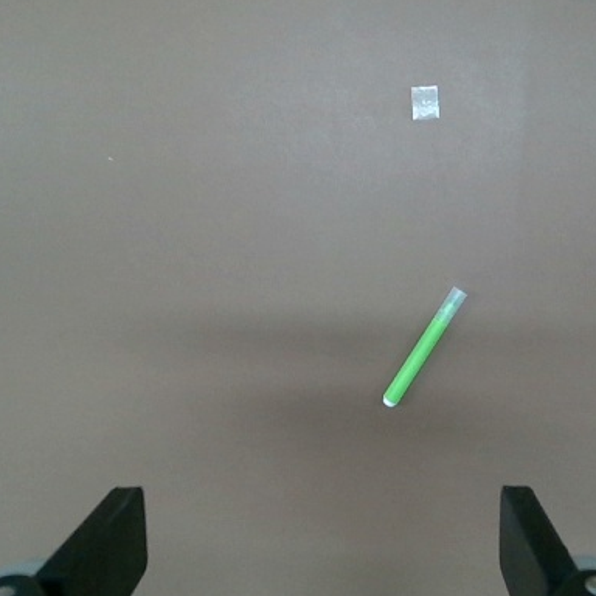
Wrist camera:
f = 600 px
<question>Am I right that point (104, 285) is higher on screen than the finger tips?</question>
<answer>Yes.</answer>
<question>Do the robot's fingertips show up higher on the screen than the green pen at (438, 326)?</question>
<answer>No.</answer>
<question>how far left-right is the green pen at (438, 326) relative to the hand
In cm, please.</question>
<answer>Looks like 8.2 centimeters to the right.</answer>
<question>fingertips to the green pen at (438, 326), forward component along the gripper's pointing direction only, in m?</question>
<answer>I'd say 0.403 meters.</answer>
